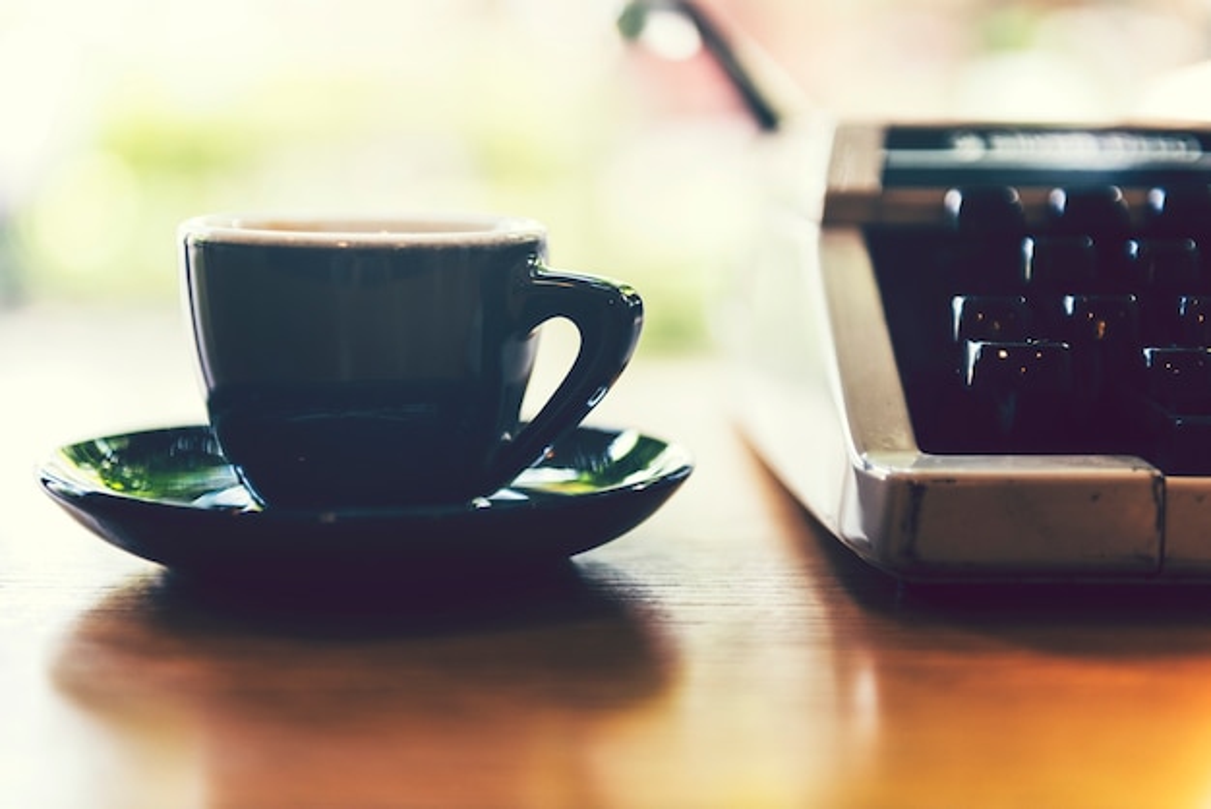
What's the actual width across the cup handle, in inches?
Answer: 1.0
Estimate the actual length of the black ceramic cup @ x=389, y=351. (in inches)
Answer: 3.8
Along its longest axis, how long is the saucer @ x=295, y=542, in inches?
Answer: 5.3
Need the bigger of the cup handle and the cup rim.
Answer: cup rim
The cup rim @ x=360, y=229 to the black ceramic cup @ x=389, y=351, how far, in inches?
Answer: 3.6
